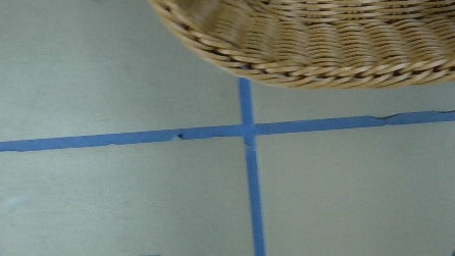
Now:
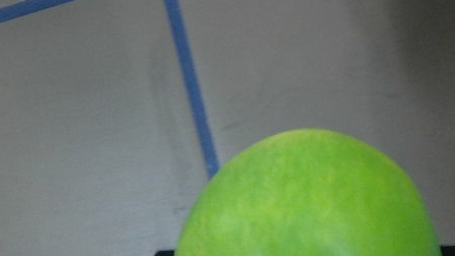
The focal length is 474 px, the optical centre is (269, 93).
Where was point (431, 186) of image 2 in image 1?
[116, 82]
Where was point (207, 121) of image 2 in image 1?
out of view
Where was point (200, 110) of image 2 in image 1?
out of view
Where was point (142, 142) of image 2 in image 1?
out of view
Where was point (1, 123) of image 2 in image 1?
out of view
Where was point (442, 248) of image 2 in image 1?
on the gripper
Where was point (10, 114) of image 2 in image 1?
out of view
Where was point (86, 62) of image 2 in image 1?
out of view
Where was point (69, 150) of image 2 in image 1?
out of view
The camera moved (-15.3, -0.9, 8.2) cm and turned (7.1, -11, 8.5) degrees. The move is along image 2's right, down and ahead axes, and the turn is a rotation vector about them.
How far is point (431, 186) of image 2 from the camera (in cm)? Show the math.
Same point in image 1: (116, 82)
Lens distortion: small
With the camera's turn undone = (116, 82) rotated by (-7.1, 11, -8.5) degrees = (215, 156)
Disparity in x = 215 − 431 = -216 px
Pixels from centre = 215 − 269 = -54 px
Depth = (focal length × move right − pixels from centre × move ahead) ÷ disparity = (474 × (-15.3) − (-54) × 8.2) ÷ (-216) = (-7252.2 − (-442.8)) ÷ (-216) = -6809.4 ÷ (-216) = 31.5 cm
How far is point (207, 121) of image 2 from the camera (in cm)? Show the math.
Same point in image 1: out of view, so can't triangulate
Depth by eye ≈ 33.1 cm
